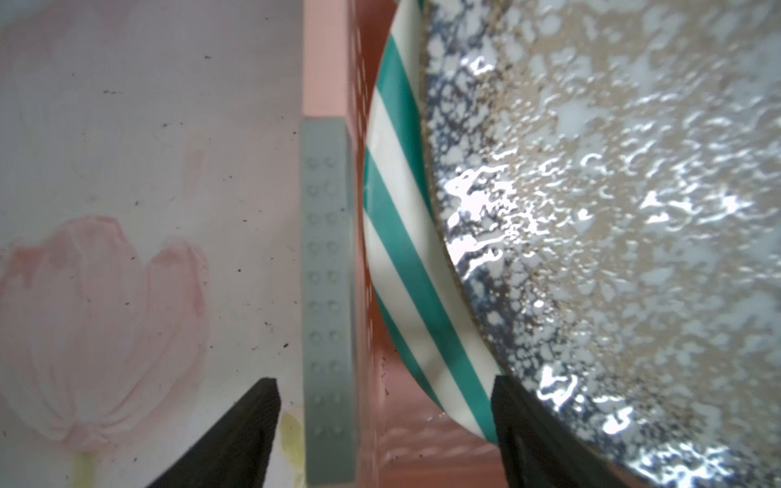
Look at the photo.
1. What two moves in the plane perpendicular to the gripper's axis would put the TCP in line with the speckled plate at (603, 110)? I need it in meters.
right: 0.072 meters and up: 0.082 meters
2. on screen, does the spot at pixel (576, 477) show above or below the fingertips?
below
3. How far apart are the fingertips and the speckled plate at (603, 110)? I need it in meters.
about 0.115 meters
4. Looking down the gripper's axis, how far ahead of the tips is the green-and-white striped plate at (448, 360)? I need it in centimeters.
about 1.9 centimeters
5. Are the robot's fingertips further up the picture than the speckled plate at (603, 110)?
no
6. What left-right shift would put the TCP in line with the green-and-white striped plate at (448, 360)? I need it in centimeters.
right: 2.7 centimeters
